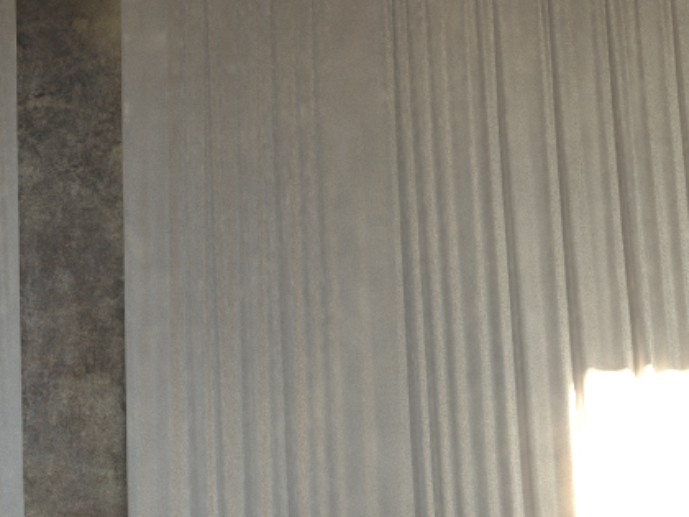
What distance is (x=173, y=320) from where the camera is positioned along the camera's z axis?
42.4 feet

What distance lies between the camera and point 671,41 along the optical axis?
14.7 m

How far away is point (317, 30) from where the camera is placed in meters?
14.1

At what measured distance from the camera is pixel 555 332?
13.5 metres

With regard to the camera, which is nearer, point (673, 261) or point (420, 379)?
point (420, 379)

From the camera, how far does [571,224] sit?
45.5 feet

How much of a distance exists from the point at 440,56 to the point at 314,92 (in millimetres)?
1260

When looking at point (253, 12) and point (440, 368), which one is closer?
point (440, 368)

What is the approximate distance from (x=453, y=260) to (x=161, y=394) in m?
2.99

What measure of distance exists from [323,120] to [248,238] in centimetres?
138

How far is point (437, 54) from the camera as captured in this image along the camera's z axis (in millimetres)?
14221

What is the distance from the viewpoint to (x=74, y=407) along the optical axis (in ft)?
41.5

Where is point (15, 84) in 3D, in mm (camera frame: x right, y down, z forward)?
(-2987, -1549, 13453)

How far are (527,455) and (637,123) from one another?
346 cm

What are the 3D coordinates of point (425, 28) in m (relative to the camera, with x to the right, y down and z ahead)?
(0.75, -2.11, 14.33)

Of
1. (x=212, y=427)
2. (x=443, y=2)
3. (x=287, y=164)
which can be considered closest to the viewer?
(x=212, y=427)

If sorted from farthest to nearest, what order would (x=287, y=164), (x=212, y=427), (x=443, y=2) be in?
(x=443, y=2), (x=287, y=164), (x=212, y=427)

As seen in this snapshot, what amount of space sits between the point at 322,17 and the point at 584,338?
153 inches

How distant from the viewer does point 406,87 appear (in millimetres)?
14021

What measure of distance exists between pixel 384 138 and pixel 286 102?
969 millimetres

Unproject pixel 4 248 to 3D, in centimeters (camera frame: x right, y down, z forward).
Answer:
(-302, -9, 1290)

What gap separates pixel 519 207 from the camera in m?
13.8
